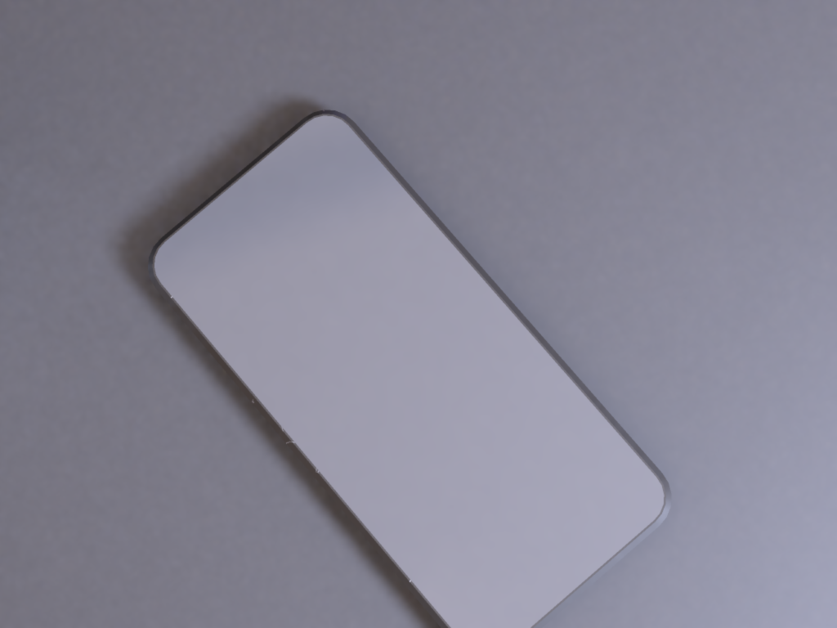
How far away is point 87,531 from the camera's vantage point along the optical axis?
0.478 metres

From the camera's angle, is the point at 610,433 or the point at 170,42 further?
the point at 170,42

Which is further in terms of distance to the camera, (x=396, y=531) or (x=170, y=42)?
(x=170, y=42)

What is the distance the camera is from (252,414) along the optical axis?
0.480 metres

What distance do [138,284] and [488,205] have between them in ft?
0.313

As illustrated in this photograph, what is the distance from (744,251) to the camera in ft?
1.574

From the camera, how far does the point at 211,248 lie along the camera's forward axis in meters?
0.479

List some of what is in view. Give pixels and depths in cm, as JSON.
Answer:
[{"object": "phone", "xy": [408, 381], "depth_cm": 47.1}]

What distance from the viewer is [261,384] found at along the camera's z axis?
0.473 m

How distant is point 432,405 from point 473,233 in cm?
4.8

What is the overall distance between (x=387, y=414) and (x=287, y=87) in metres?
0.094

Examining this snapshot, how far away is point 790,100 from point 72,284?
0.197m

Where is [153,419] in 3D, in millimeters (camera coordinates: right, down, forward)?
(-70, 28, 481)

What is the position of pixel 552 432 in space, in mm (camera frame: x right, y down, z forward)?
(34, 30, 467)

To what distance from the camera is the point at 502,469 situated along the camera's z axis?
1.531ft

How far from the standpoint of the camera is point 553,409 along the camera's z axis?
0.468m

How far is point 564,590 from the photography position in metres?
0.461
